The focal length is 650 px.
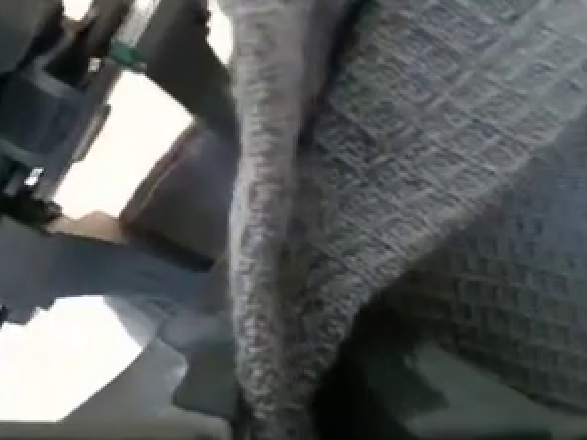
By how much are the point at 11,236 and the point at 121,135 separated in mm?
119

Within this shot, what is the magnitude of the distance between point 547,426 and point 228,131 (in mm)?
161

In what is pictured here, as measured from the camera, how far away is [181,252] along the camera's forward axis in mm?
200

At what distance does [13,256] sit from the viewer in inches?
6.74

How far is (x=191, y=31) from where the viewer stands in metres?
0.175

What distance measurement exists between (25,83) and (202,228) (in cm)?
7.0

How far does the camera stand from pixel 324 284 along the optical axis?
80 mm

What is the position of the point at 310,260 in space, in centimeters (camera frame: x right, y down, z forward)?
(0.2, 0.5, 8.1)

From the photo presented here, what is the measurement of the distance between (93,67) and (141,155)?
0.095 meters

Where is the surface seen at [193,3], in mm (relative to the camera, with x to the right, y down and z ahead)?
(-27, -59, 172)

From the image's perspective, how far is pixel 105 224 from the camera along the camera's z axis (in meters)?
0.190

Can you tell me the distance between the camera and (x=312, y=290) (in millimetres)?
80

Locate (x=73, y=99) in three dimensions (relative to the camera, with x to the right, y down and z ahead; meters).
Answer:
(-0.058, -0.032, 0.165)

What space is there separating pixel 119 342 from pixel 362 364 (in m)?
0.207

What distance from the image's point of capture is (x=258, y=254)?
0.072 meters

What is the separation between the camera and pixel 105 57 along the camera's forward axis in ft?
0.568

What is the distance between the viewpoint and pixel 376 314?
0.081 m
